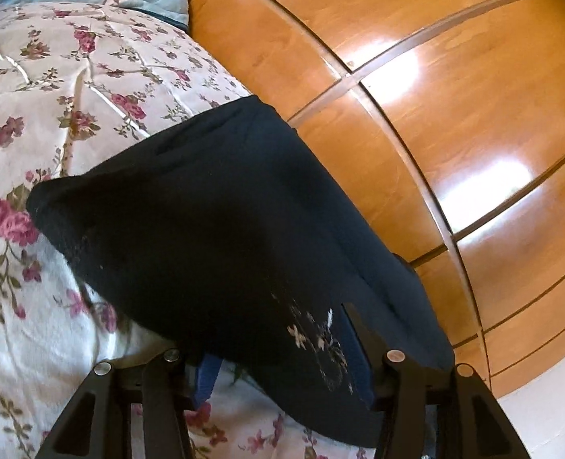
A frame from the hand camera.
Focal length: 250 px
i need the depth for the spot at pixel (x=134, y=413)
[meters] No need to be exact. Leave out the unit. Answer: 0.06
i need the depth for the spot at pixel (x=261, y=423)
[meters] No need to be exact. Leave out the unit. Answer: 0.09
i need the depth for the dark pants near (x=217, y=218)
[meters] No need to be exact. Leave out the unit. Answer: 0.13
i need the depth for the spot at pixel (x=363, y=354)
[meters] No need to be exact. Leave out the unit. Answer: 0.08
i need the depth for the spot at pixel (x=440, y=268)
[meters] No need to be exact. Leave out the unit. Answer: 0.49
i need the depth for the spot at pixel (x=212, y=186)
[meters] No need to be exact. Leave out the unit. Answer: 0.14
